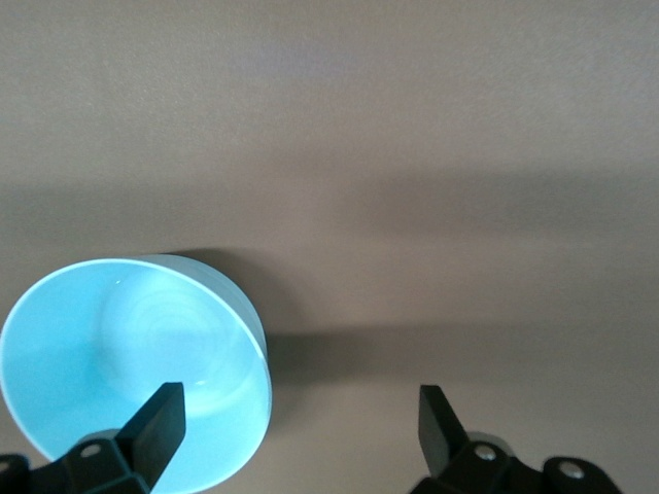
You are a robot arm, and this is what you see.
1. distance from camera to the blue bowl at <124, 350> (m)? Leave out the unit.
0.215
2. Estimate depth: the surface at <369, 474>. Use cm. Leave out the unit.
23.1
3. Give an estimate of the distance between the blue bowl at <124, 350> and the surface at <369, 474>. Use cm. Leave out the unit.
15.6
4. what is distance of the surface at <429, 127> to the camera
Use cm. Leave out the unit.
18.2
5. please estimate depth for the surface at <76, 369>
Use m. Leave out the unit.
0.204
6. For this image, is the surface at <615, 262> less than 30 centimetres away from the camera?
yes
